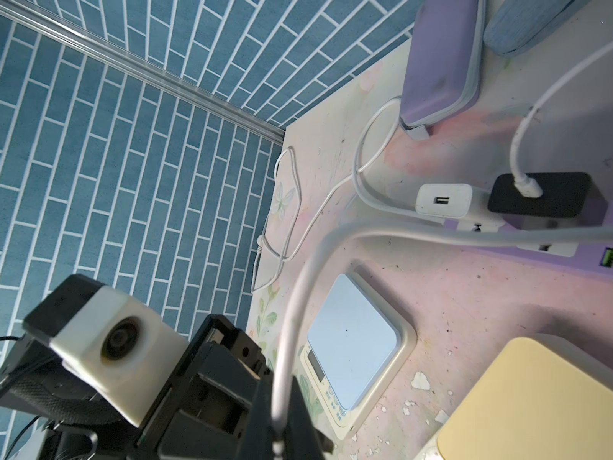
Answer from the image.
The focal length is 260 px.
fingers to the white plug @ (456, 202) forward along the gripper's pointing direction: 0.136m
forward end effector travel left to the black charger @ (571, 203): 0.092m
finger alignment to the white plug @ (456, 202): right by 0.146m, then up by 0.020m
